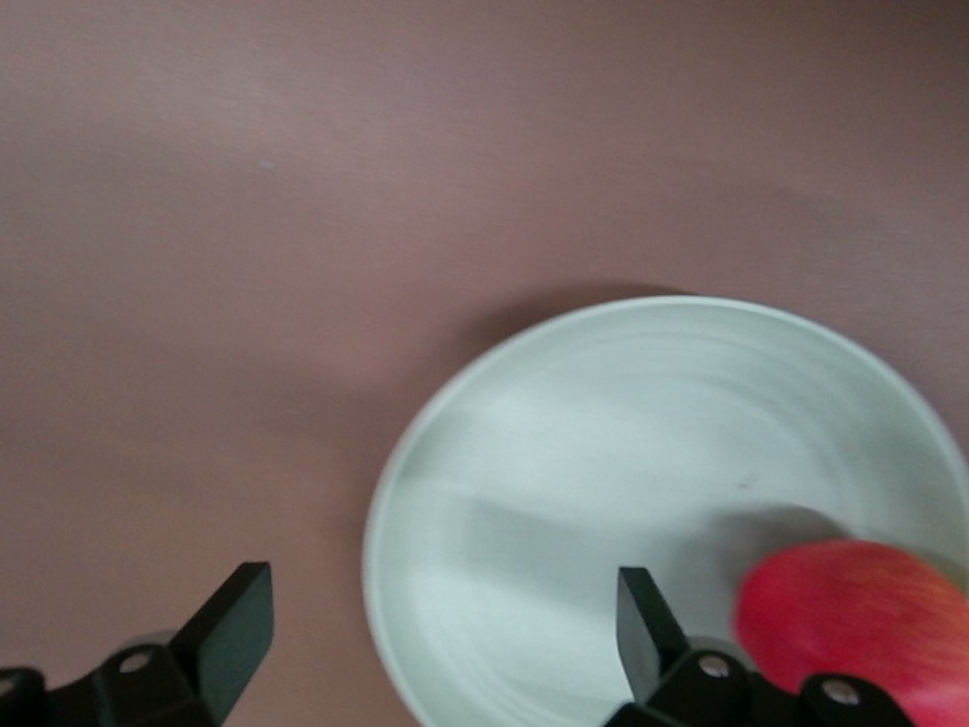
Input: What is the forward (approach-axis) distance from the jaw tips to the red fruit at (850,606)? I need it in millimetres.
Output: 17mm
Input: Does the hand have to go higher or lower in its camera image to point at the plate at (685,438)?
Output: up
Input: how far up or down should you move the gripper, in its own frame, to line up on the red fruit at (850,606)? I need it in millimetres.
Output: down 19mm
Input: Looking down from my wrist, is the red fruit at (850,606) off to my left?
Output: no
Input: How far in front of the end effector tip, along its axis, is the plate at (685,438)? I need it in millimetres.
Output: 67mm
